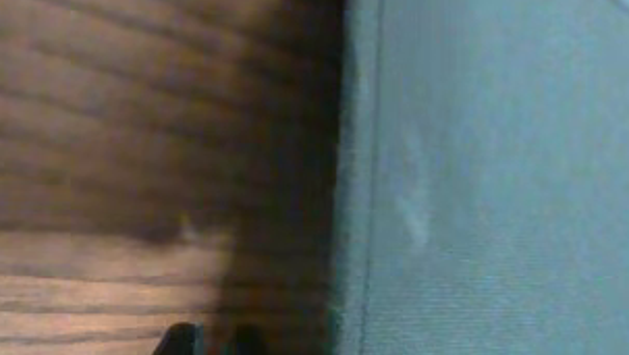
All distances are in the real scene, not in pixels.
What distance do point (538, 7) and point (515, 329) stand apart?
0.068m

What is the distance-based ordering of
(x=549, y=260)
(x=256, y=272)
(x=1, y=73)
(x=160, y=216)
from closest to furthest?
(x=1, y=73), (x=160, y=216), (x=256, y=272), (x=549, y=260)

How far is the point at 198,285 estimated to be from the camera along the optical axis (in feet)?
0.389

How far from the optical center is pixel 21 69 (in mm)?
79

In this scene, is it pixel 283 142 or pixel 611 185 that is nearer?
pixel 283 142

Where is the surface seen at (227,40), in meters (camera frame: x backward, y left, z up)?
(-0.099, 0.013, 0.020)

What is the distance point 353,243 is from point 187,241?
28 millimetres

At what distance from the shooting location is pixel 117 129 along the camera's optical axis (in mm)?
93

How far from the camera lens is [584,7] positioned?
15.9cm

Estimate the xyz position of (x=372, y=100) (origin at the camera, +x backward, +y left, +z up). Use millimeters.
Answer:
(-114, -9, 13)

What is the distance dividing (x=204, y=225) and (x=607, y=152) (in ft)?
0.360

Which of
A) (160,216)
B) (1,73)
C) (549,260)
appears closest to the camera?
(1,73)

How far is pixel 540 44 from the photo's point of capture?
0.486 ft

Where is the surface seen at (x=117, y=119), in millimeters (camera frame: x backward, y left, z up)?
(-92, 28, 8)

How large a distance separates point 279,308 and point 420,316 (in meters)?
0.027

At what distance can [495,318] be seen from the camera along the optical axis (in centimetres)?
14.8

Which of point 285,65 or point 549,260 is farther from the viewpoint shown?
point 549,260

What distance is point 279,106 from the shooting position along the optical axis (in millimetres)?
113

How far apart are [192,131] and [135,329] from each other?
36mm

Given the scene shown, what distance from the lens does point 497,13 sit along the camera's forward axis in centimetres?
13.5

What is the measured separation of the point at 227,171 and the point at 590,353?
0.371 ft

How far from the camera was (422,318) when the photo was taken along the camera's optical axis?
13.1cm

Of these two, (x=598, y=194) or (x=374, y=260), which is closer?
(x=374, y=260)
